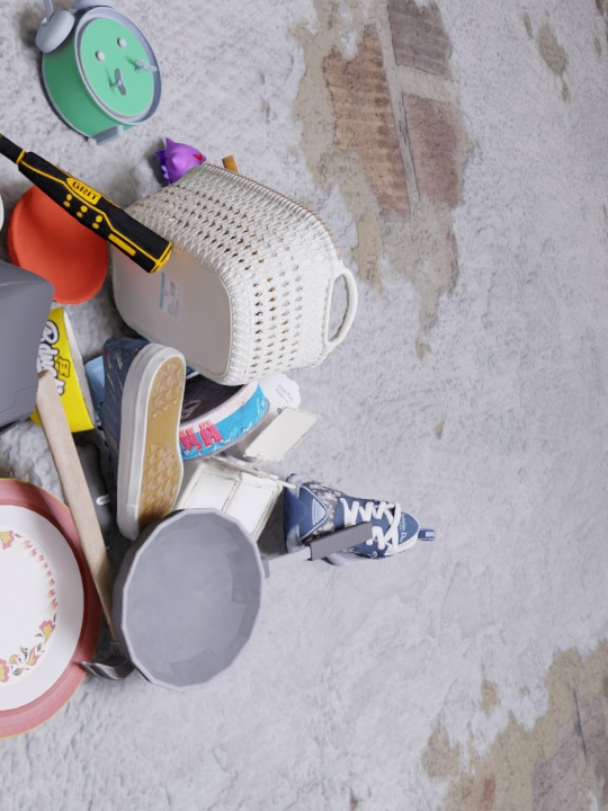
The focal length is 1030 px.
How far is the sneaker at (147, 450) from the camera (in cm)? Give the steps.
Edges: (140, 339), (135, 539)
True size across the view ≈ 19.4 cm
Size in the image = √((140 - 135)² + (539 - 339)²) = 200 px
Distance from the camera = focal length · true size / size in the image = 1030 · 19.4 / 200 = 99.9 cm
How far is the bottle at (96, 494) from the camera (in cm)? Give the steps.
Edges: (85, 437), (111, 551)
True size across the view ≈ 11.5 cm
Size in the image = √((111 - 85)² + (551 - 437)²) = 117 px
Distance from the camera = focal length · true size / size in the image = 1030 · 11.5 / 117 = 101.2 cm
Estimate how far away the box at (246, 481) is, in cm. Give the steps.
Edges: (304, 410), (253, 539)
True size across the view ≈ 14.8 cm
Size in the image = √((304 - 253)² + (539 - 410)²) = 139 px
Distance from the camera = focal length · true size / size in the image = 1030 · 14.8 / 139 = 109.7 cm
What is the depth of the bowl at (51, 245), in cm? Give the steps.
Edges: (10, 214), (102, 287)
True size across the view ≈ 11.6 cm
Size in the image = √((102 - 10)² + (287 - 214)²) = 117 px
Distance from the camera = focal length · true size / size in the image = 1030 · 11.6 / 117 = 102.1 cm
